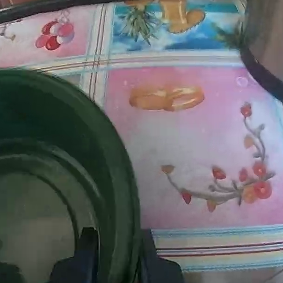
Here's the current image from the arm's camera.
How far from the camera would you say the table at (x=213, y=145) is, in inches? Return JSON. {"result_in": 7.1}
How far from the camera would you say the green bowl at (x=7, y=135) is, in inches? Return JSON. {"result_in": 7.0}
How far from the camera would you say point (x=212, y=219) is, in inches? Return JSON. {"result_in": 6.1}
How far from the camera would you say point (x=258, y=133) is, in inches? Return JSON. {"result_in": 7.2}
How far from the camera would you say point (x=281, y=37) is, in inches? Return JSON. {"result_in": 6.3}
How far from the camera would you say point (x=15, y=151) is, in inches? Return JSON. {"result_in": 7.1}
